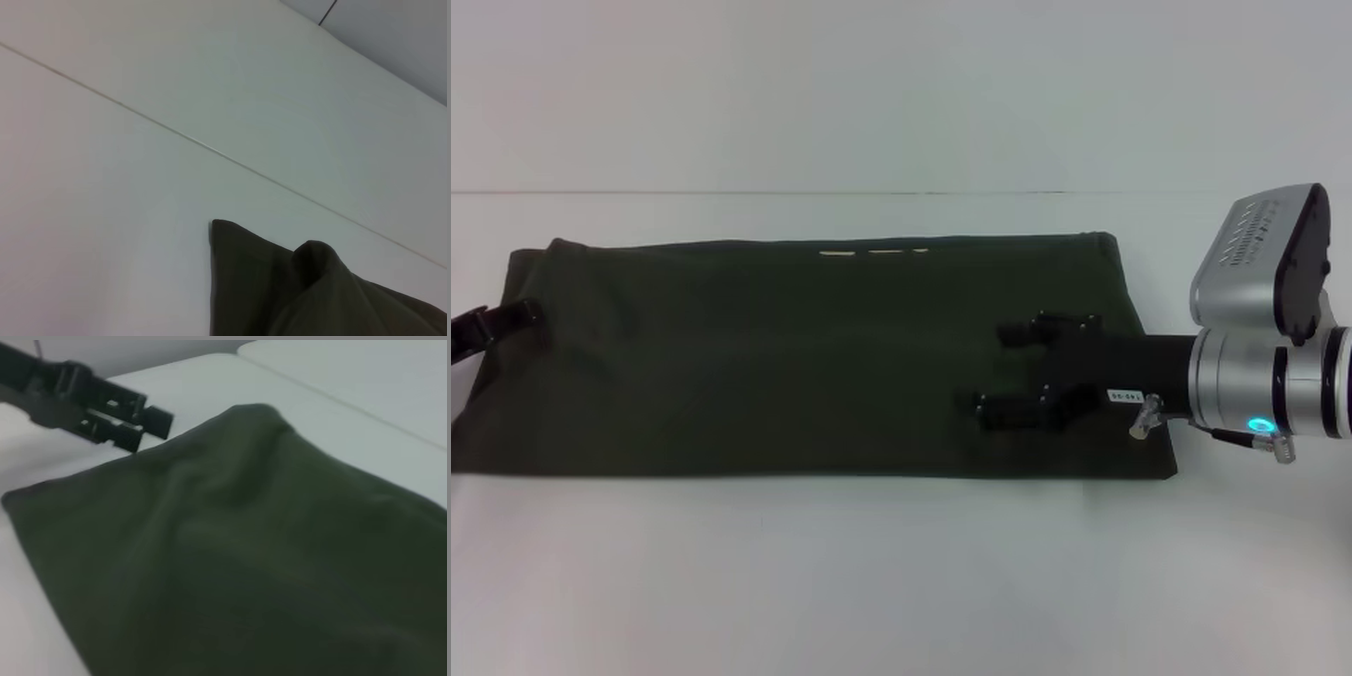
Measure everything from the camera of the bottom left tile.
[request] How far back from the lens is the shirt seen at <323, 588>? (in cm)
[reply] 37.8 centimetres
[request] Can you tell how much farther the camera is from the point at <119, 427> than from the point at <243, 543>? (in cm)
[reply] 11.9 centimetres
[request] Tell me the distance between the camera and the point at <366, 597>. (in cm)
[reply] 36.7 centimetres
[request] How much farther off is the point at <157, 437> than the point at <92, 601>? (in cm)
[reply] 16.5 centimetres
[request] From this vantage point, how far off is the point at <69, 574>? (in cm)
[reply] 42.3 centimetres
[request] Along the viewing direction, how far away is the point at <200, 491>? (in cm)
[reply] 48.6 centimetres
